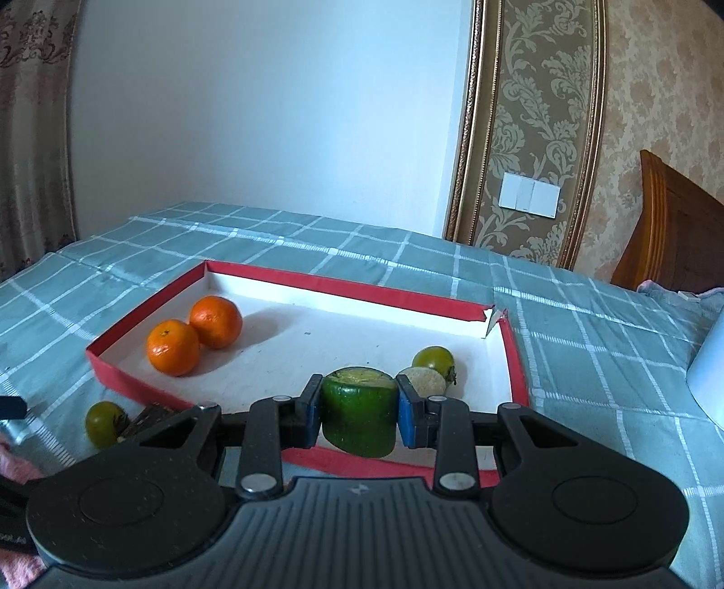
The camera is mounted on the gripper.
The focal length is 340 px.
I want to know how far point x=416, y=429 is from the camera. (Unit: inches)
3.6 in.
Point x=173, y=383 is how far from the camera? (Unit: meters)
0.224 m.
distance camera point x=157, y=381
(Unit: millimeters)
221 mm.
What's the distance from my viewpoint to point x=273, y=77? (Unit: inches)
28.0 in.
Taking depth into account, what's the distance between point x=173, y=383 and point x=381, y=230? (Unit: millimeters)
463 mm.
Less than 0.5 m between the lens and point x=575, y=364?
Yes.
